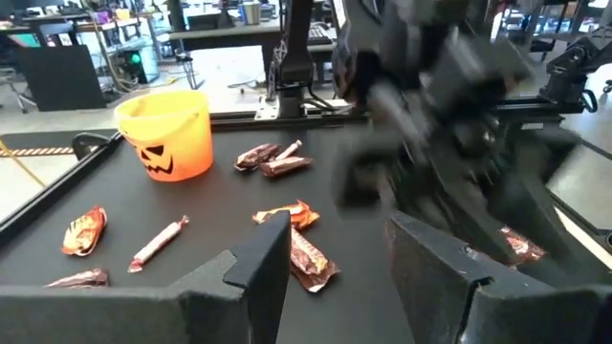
The real width of the orange-red packet seen at (86, 228) is roughly 4.2 centimeters.
Of the orange bucket seen at (163, 118) and the orange-red packet seen at (86, 228), the camera is farther from the orange bucket.
The physical length of the orange-red packet seen at (86, 228) comes to roughly 7.4 centimeters.
